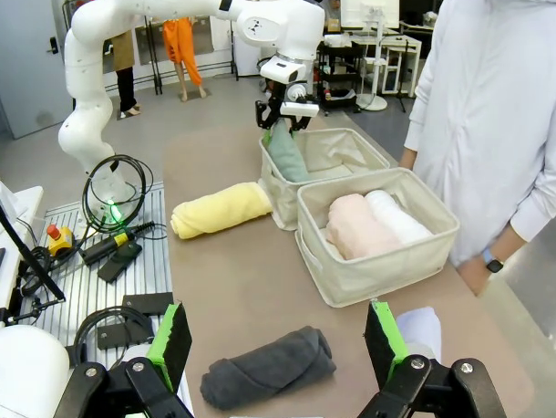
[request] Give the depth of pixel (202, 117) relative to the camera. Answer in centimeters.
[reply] 323.4
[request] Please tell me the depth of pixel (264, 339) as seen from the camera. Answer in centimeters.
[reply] 56.5
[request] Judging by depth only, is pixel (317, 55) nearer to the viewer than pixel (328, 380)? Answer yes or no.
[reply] No.
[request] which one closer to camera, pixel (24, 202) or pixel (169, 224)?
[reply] pixel (169, 224)
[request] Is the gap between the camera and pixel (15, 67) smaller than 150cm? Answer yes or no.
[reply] No.
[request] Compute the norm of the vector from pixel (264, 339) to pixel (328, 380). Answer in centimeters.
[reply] 13.7
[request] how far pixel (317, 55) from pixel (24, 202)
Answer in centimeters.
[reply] 284.8
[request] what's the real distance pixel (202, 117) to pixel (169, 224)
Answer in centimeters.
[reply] 267.3
